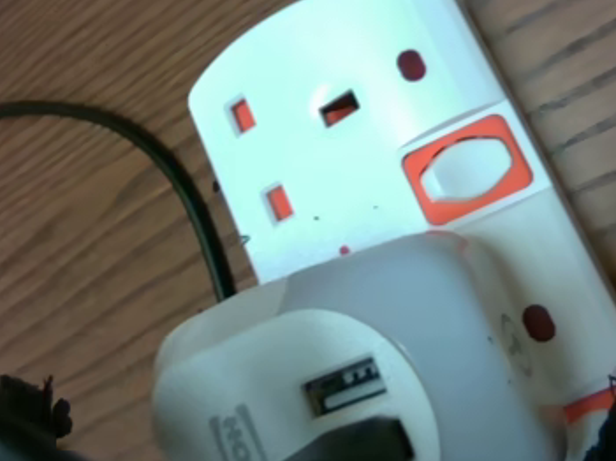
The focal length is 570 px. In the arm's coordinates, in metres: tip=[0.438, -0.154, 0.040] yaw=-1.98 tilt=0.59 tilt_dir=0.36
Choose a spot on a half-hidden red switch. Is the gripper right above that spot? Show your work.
Half-hidden red switch: at (579, 405)
Going straight down, the gripper lands at: (331, 411)
Error right in the image ≈ 0.038 m
Error up in the image ≈ -0.001 m
Image right, in the arm's axes = (cos(yaw), sin(yaw)) = (cos(-1.98), sin(-1.98)) = (-0.398, -0.917)
Image up, in the arm's axes = (-sin(yaw), cos(yaw)) = (0.917, -0.398)
Move = error right * image right + error up * image up = 0.038 * (-0.398, -0.917) + (-0.001) * (0.917, -0.398) = (-0.016, -0.034) m
New position = tip + move = (0.438, -0.154) + (-0.016, -0.034) = (0.422, -0.188) m
Distance to move = sqrt((-0.016)^2 + (-0.034)^2) = 0.038 m
Lined up (within 0.02 m)? 0.038 >= 0.02, so no
